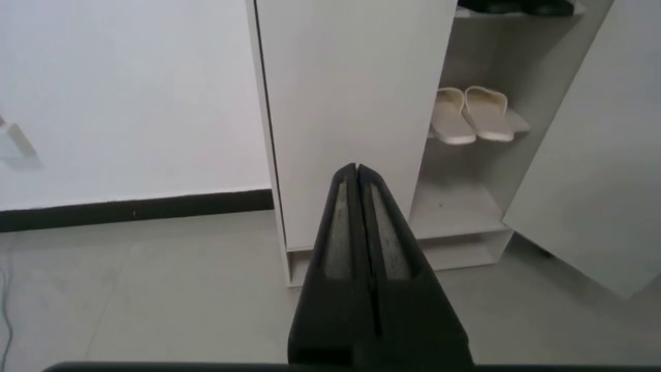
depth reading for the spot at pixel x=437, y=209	81.8 centimetres
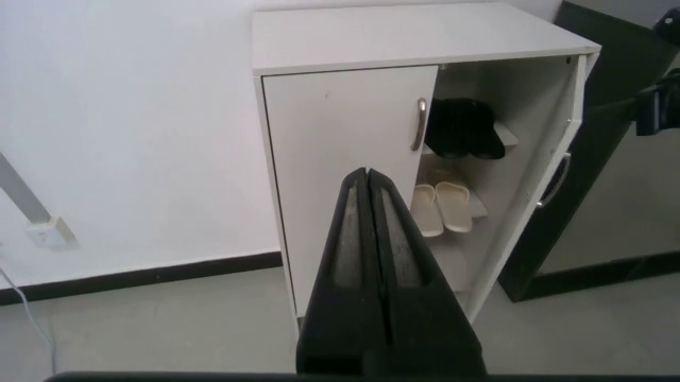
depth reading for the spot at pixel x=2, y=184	79.6 centimetres
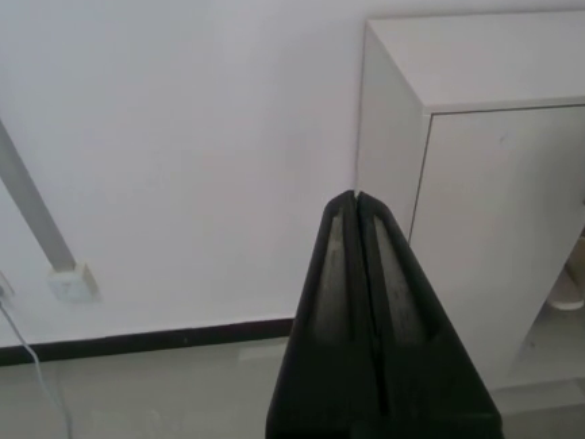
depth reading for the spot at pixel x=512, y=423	98.7 centimetres
